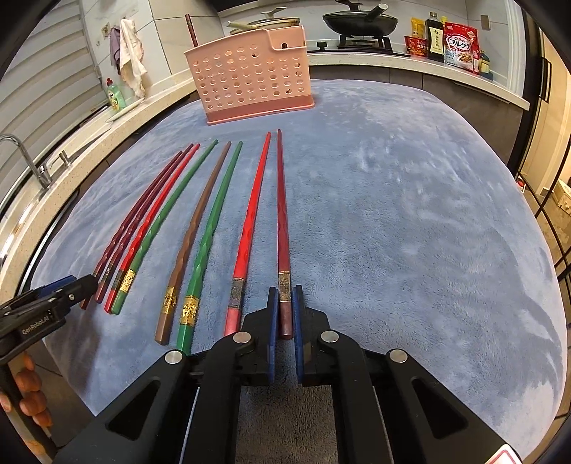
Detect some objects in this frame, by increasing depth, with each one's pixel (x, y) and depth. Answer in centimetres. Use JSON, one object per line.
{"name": "bright red chopstick", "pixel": [286, 321], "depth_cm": 11.2}
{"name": "green chopstick", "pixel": [187, 319], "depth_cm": 11.8}
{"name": "bright red chopstick", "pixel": [233, 313], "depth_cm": 12.1}
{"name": "bright red chopstick", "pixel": [103, 285], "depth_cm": 14.4}
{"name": "bright red chopstick", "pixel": [124, 266], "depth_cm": 15.3}
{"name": "bright red chopstick", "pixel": [97, 272], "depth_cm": 15.7}
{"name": "pink plastic basket", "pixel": [260, 71], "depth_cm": 25.8}

